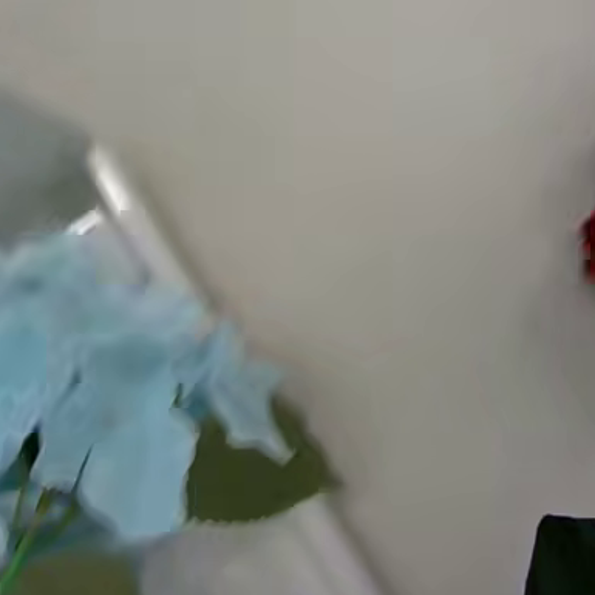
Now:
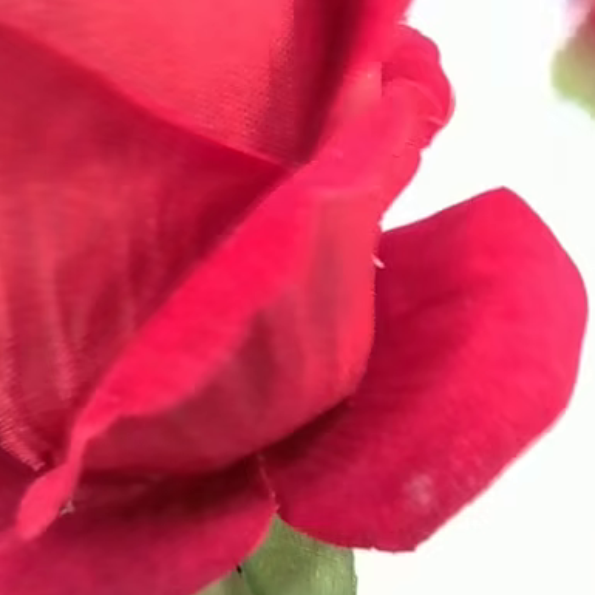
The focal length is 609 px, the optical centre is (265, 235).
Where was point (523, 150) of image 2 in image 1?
out of view
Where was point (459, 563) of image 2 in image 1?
out of view
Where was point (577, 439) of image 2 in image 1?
out of view
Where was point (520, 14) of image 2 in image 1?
out of view
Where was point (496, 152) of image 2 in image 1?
out of view
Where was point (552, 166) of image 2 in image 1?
out of view
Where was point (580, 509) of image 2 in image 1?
out of view
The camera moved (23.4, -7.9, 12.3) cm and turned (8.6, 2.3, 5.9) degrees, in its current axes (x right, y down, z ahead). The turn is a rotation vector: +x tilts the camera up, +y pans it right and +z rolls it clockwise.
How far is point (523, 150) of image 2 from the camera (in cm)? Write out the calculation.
Same point in image 1: out of view, so can't triangulate
Depth ≈ 31.0 cm
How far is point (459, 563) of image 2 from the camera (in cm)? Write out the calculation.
Same point in image 1: out of view, so can't triangulate
Depth ≈ 24.1 cm
